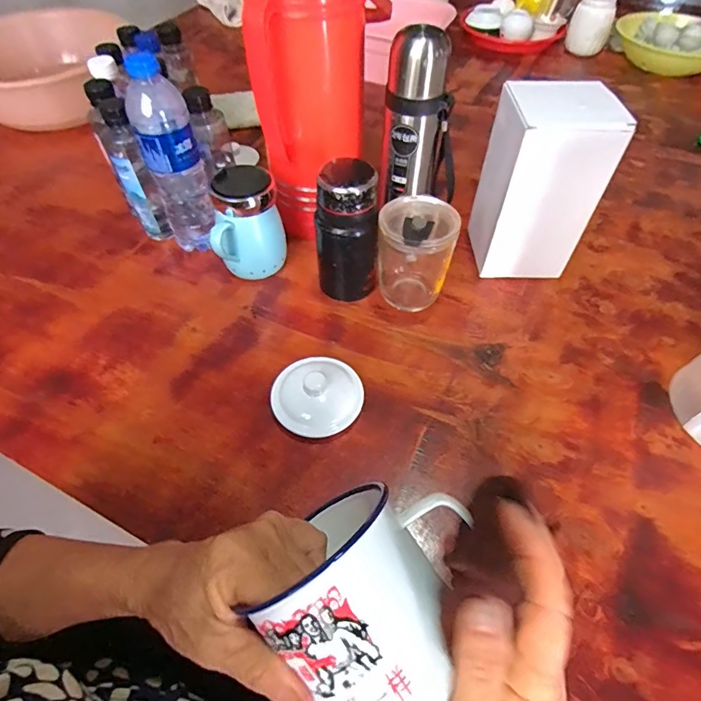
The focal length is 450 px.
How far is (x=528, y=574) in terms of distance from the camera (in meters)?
0.198

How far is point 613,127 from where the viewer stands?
43.7cm

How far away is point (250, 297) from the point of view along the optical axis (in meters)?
0.580

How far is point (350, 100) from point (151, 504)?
0.494 meters

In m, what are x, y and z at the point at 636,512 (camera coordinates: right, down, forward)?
(0.261, 0.148, 0.411)

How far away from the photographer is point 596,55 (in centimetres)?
108.3

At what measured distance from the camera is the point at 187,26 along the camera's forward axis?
3.794 feet

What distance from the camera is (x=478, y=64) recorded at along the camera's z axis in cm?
104.3

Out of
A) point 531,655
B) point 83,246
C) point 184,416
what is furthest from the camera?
point 83,246

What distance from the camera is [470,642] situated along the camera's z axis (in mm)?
192

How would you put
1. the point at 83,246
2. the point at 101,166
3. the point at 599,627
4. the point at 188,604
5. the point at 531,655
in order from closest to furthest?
the point at 531,655 → the point at 188,604 → the point at 599,627 → the point at 83,246 → the point at 101,166

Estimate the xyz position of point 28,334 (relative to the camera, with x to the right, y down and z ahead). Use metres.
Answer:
(-0.396, -0.019, 0.552)

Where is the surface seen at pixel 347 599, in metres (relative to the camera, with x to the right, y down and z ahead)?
(-0.001, 0.109, 0.197)

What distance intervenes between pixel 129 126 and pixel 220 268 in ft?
0.626

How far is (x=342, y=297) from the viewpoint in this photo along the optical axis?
0.563m

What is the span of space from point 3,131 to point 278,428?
2.816 feet

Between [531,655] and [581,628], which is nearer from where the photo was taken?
[531,655]

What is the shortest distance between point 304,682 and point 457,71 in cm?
115.3

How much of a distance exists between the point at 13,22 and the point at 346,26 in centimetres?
83.5

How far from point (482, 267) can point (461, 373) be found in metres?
0.163

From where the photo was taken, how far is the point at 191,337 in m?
0.541

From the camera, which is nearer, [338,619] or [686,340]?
[338,619]

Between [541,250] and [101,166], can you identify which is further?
[101,166]
